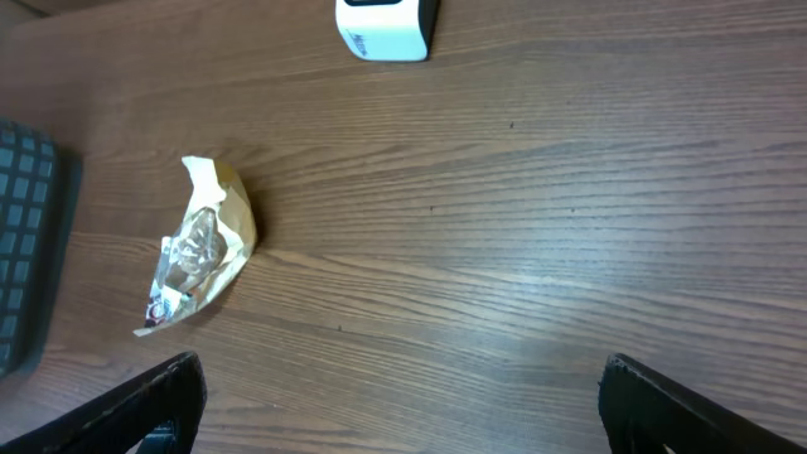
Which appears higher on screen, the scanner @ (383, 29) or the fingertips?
the scanner @ (383, 29)
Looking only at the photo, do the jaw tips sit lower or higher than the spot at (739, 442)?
higher
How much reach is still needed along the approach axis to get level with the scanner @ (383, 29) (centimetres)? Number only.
36.8
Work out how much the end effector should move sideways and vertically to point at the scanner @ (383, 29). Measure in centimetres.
1.8 left, 8.0 up
